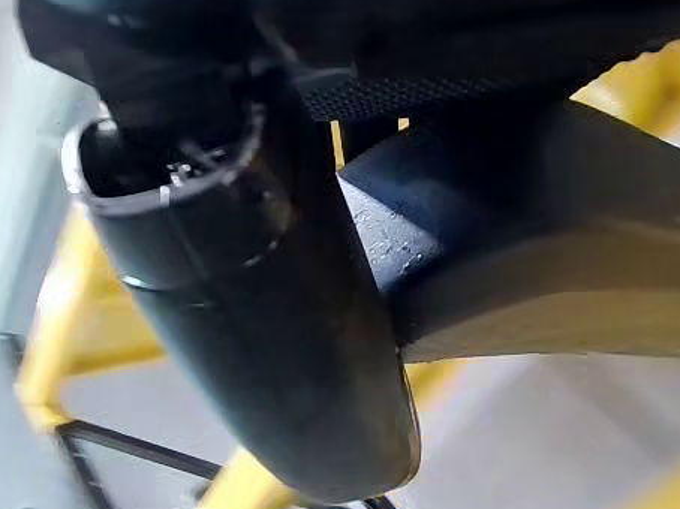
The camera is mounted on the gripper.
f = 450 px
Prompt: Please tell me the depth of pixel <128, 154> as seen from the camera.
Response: 68 mm

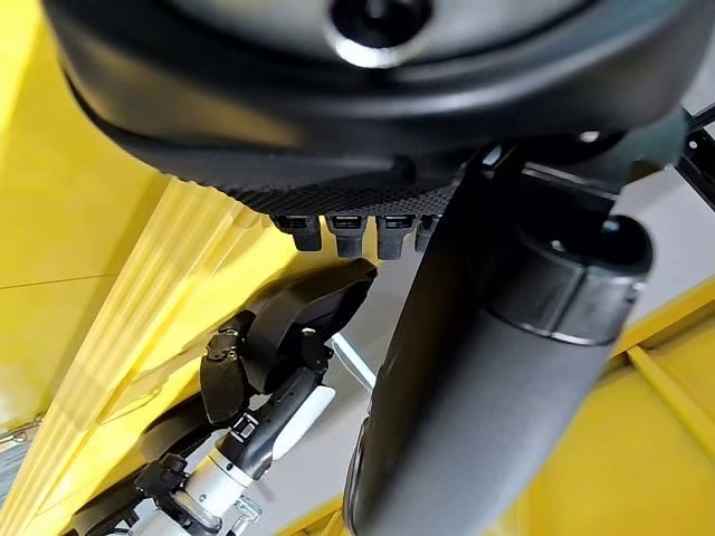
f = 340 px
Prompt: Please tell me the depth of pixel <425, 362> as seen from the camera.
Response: 65 mm

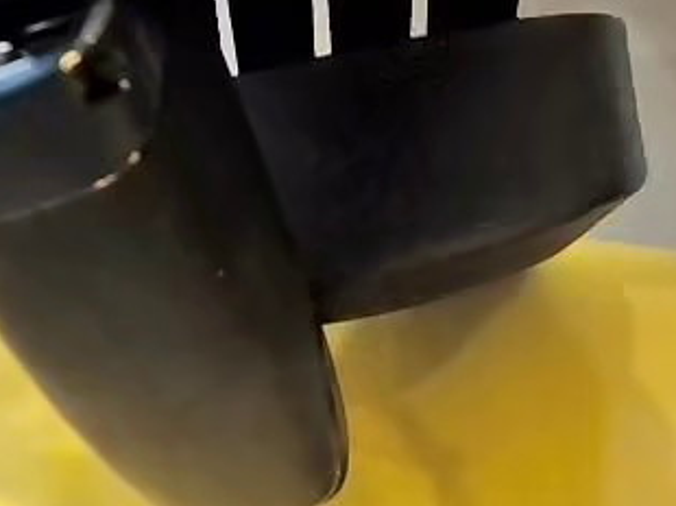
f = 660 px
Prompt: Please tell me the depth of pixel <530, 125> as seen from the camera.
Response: 85 mm

